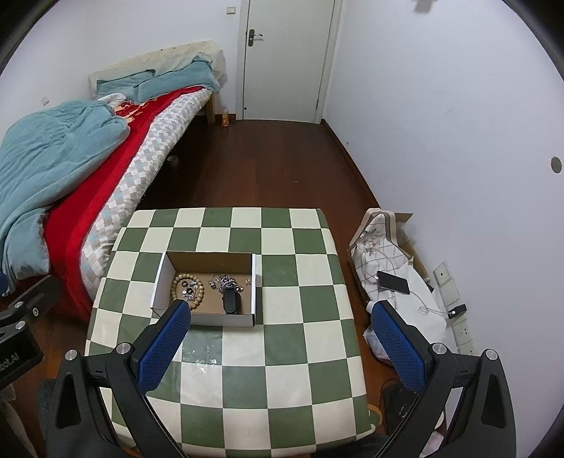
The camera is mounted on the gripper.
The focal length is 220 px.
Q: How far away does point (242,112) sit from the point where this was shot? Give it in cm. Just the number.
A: 203.7
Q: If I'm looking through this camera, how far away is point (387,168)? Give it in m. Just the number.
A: 1.124
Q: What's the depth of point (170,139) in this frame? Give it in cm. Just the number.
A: 88.7
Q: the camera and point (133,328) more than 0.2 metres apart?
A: Yes
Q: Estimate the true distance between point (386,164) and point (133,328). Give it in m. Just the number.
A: 1.355
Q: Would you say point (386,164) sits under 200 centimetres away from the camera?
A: Yes
